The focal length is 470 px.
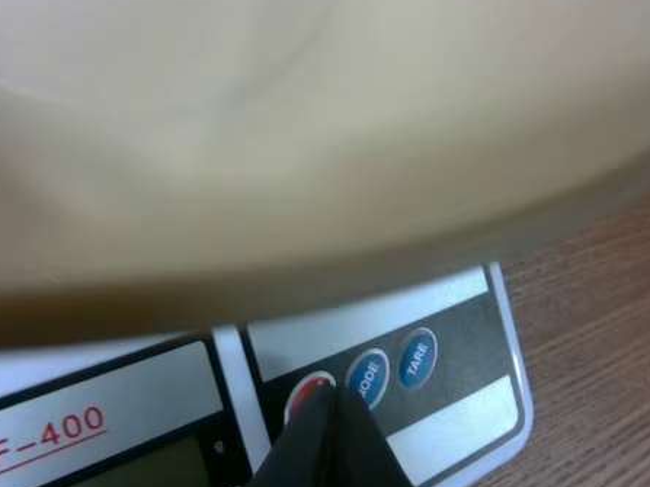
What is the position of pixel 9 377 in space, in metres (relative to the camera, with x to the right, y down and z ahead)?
(-0.055, 0.023, 0.083)

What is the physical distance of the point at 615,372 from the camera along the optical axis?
0.164m

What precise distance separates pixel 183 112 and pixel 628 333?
0.557 ft

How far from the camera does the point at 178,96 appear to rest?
96 millimetres

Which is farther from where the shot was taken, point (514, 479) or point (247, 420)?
point (514, 479)

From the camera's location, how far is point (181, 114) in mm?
96

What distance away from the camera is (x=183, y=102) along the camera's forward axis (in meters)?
0.097

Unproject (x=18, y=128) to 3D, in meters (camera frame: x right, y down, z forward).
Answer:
(-0.054, -0.020, 0.085)

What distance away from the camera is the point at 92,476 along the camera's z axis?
0.286ft

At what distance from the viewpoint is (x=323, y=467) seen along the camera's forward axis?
68 millimetres

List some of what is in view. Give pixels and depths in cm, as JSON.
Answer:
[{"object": "scale", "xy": [455, 310], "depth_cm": 12.2}]

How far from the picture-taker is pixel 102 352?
0.090m

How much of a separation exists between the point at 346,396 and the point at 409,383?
3.3cm

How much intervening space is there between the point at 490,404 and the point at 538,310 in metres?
0.047

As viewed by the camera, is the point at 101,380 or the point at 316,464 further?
the point at 101,380

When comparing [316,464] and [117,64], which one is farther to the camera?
[117,64]

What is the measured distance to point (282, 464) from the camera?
6.3cm
